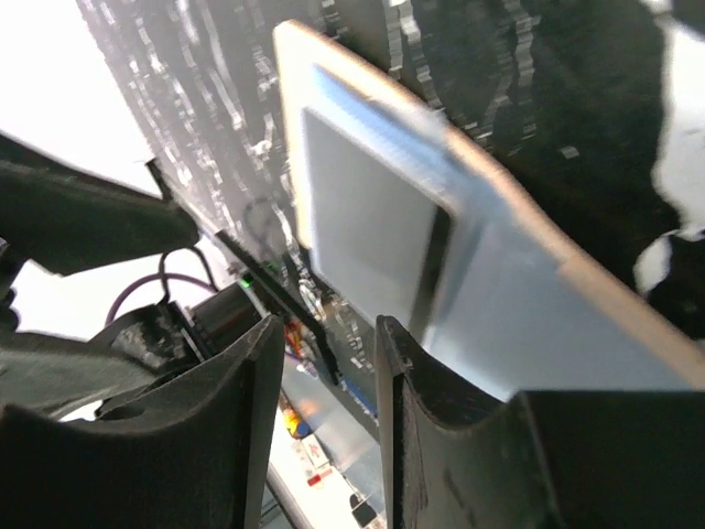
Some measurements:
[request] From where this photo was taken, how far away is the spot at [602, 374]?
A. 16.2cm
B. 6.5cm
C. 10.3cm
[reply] C.
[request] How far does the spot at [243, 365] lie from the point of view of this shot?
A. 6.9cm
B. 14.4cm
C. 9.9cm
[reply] C.
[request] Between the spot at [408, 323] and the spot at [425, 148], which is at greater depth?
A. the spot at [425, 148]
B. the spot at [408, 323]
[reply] B.
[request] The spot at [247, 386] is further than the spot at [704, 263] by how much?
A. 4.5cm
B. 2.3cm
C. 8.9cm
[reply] B.
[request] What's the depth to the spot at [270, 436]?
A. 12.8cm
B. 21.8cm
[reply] A.
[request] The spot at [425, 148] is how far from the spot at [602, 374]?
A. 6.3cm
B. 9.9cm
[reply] A.
